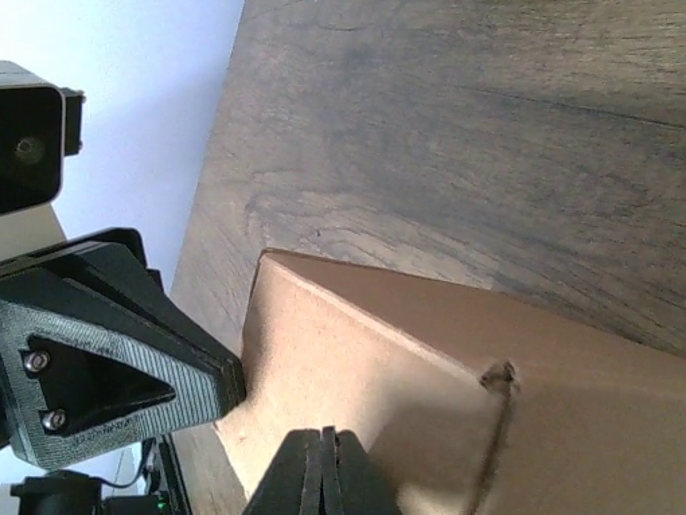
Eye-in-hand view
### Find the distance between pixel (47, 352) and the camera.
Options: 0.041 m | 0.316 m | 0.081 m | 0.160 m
0.160 m

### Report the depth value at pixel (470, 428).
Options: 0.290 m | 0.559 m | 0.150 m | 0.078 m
0.078 m

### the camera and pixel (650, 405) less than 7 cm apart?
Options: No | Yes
No

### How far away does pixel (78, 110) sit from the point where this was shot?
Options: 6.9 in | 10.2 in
6.9 in

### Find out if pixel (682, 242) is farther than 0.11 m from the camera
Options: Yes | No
Yes

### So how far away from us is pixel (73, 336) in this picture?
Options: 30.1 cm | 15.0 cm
15.0 cm

